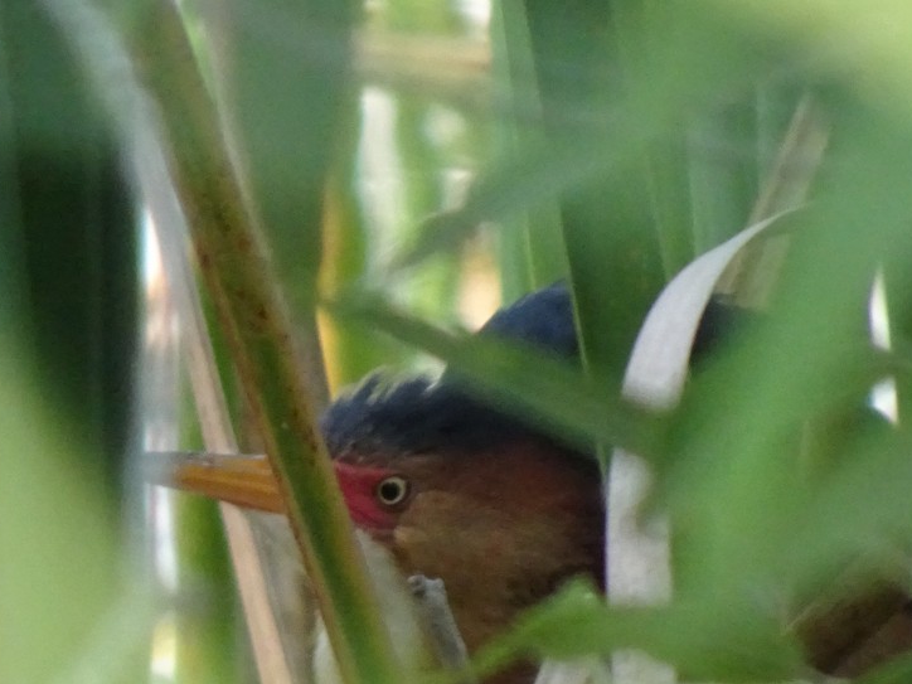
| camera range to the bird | 611 mm |
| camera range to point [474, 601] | 610 mm |
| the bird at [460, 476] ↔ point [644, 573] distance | 273 mm |
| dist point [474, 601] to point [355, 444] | 45 mm |
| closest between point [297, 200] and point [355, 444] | point [297, 200] |
